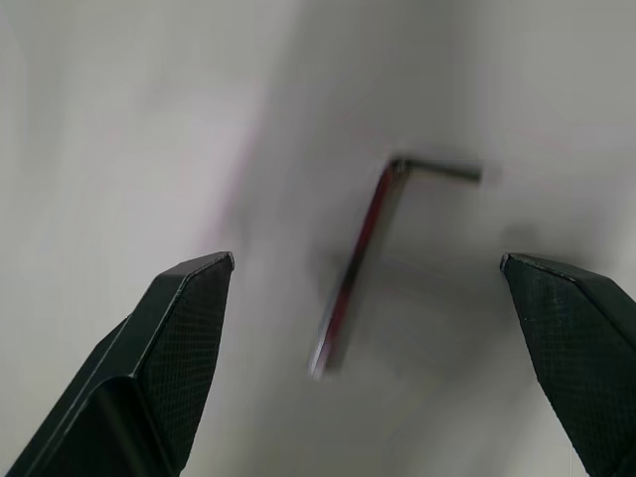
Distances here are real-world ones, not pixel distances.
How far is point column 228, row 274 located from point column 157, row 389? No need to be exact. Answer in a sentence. From point column 228, row 274 to point column 157, row 389 it is 38 millimeters.
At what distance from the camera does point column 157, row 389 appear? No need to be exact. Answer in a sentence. Point column 157, row 389 appears at a camera distance of 61 millimeters.
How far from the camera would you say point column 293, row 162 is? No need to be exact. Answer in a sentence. The distance from the camera to point column 293, row 162 is 119 millimeters.
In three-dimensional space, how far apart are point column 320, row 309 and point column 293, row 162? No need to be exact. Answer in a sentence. distance from point column 320, row 309 to point column 293, row 162 is roughly 44 millimeters
